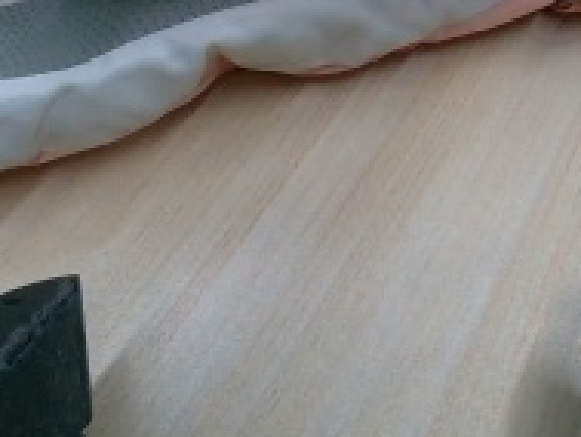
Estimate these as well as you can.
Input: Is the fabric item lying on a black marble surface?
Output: No, it's on pale wood grain.
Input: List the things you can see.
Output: Fabric item, wood-grain surface, dark gripper finger
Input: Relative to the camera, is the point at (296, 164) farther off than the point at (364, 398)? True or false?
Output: true
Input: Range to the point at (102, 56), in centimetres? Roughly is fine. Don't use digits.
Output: eleven centimetres
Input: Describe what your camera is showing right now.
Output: A pale wood-grain surface fills most of the view, with a white-edged fabric item with grey and orange parts along the top and a dark gripper finger at the lower left.
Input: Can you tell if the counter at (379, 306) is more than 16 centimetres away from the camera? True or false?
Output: false
